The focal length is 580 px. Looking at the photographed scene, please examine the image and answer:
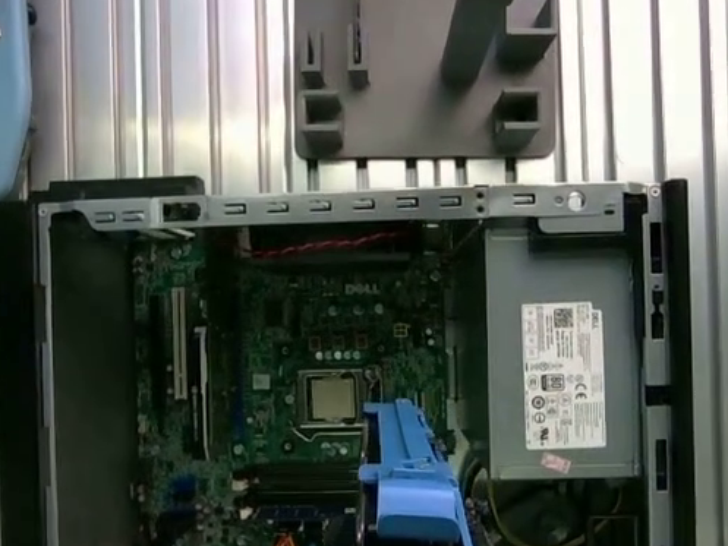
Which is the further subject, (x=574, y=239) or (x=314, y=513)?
(x=314, y=513)

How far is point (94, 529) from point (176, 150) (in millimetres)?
290

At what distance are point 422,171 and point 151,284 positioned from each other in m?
0.233

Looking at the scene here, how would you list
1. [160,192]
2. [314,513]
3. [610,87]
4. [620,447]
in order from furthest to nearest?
[610,87]
[314,513]
[160,192]
[620,447]

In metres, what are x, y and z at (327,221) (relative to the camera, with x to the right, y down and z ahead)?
(-0.019, -0.026, 0.299)

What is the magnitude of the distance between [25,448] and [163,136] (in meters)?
0.274

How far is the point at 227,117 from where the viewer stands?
479 millimetres

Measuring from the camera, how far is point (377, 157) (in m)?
0.468

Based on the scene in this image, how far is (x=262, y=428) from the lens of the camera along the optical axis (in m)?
0.447

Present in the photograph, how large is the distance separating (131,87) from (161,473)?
1.029 feet

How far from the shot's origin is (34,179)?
0.483 meters

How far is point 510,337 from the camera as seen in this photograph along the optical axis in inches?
12.05

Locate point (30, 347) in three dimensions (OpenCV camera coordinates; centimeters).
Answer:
(-17.5, 3.9, 30.2)

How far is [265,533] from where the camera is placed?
0.438 m

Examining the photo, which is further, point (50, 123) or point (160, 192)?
point (50, 123)

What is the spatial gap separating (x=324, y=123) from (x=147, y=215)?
196 millimetres

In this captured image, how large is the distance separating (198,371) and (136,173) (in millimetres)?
191

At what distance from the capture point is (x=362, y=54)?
0.450 m

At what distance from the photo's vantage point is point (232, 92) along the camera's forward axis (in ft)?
1.578

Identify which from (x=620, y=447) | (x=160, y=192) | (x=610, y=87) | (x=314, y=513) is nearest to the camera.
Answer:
(x=620, y=447)

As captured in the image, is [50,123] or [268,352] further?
[50,123]

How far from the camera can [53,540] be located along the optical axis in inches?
11.71

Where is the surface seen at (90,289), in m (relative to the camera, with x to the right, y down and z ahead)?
(-0.175, 0.011, 0.370)
